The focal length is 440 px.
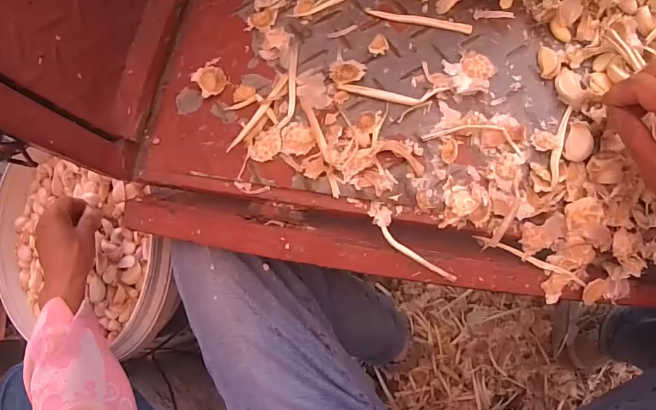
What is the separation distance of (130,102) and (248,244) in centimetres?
15.1

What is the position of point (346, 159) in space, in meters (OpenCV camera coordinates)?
(0.013, -0.033, 0.318)

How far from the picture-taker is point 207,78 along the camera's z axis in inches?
13.59

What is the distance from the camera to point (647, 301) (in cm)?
28.9

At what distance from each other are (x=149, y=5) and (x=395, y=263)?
0.292 meters

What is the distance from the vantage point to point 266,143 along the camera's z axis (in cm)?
33.0

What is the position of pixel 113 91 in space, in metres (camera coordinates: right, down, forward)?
(-0.171, -0.088, 0.303)

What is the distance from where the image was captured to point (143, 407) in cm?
46.8

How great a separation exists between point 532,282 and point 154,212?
0.305 metres

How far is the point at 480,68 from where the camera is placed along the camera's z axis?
325mm

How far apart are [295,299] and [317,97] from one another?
17.8 cm

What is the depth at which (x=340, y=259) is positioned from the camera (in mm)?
323

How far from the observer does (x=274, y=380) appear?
360 millimetres

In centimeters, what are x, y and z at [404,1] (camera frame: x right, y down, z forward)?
(6.3, -18.0, 34.9)

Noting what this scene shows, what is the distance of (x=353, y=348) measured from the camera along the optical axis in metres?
0.514

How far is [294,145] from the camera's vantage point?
329mm
